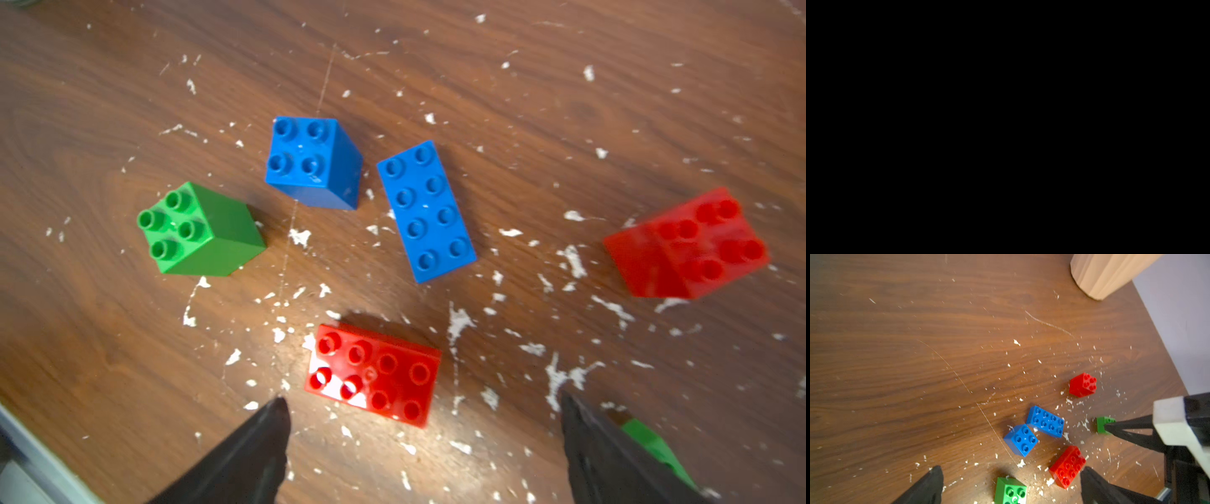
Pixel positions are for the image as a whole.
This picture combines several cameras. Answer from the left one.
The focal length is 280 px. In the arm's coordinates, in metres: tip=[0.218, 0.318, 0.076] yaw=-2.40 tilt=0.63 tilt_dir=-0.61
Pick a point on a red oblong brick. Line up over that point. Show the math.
Red oblong brick: at (372, 374)
Going straight down, the gripper lands at: (430, 381)
Error right in the image ~ -0.028 m
Error up in the image ~ 0.002 m
Image right, in the arm's axes = (cos(yaw), sin(yaw)) = (cos(-2.40), sin(-2.40)) = (-0.737, -0.675)
Image up, in the arm's axes = (-sin(yaw), cos(yaw)) = (0.675, -0.737)
Move = error right * image right + error up * image up = -0.028 * (-0.737, -0.675) + 0.002 * (0.675, -0.737) = (0.022, 0.017) m
Target = tip + move = (0.218, 0.318) + (0.022, 0.017) = (0.240, 0.335) m
Distance to move = sqrt(0.022**2 + 0.017**2) = 0.028 m
Lined up already (within 0.02 m)? 0.028 >= 0.02, so no
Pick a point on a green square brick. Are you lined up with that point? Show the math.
Green square brick: at (198, 230)
Going straight down, the gripper lands at: (430, 381)
Error right in the image ~ -0.109 m
Error up in the image ~ 0.066 m
Image right, in the arm's axes = (cos(yaw), sin(yaw)) = (cos(-2.40), sin(-2.40)) = (-0.737, -0.675)
Image up, in the arm's axes = (-sin(yaw), cos(yaw)) = (0.675, -0.737)
Move = error right * image right + error up * image up = -0.109 * (-0.737, -0.675) + 0.066 * (0.675, -0.737) = (0.125, 0.025) m
Target = tip + move = (0.218, 0.318) + (0.125, 0.025) = (0.343, 0.343) m
Distance to move = sqrt(0.125**2 + 0.025**2) = 0.127 m
Lined up (within 0.02 m)? 0.127 >= 0.02, so no
